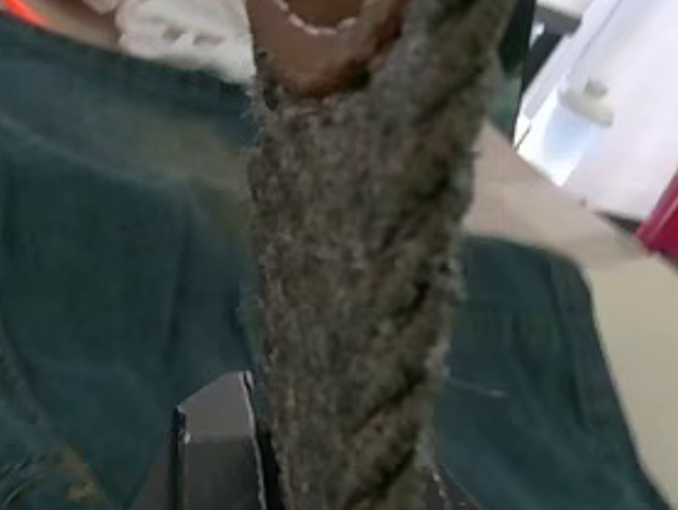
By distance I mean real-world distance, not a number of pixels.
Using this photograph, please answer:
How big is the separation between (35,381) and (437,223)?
0.206 metres

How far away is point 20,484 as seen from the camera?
0.209 metres

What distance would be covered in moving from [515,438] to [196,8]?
264mm

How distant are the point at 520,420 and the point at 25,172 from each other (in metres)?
0.206

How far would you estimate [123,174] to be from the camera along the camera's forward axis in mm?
300

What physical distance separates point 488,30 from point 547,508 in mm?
304

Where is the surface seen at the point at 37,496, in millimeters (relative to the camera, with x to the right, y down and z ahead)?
(-69, 55, 208)

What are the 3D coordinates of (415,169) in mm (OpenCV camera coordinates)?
(4, -5, 57)

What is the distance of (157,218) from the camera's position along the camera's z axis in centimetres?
30.3

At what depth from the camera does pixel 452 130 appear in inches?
2.24

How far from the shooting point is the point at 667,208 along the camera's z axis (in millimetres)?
1040

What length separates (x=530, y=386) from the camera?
0.390m

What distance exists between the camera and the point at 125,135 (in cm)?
38.4

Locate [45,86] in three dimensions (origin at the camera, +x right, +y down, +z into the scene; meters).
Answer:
(-0.120, -0.069, 0.385)

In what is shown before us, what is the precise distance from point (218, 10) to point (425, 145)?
0.450m

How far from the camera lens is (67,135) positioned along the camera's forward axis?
1.171 ft

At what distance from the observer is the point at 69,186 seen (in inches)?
11.17
